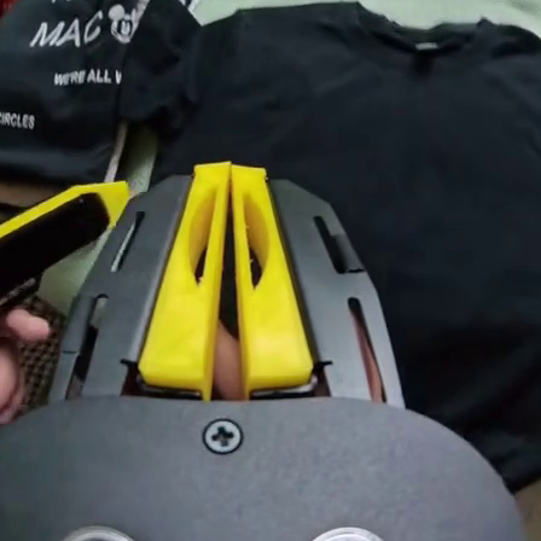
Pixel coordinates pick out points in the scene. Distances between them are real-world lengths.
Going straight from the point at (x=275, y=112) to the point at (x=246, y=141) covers 0.049 m.
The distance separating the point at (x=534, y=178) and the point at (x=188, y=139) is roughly 0.383 m.
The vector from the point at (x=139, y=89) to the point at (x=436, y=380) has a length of 0.422 m.
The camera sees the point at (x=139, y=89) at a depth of 0.332 m.
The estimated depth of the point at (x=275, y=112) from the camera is 0.351 m.
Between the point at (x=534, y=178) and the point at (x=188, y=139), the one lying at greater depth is the point at (x=188, y=139).
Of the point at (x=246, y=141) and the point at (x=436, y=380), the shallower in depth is the point at (x=436, y=380).
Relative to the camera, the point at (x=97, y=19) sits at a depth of 0.299 m.
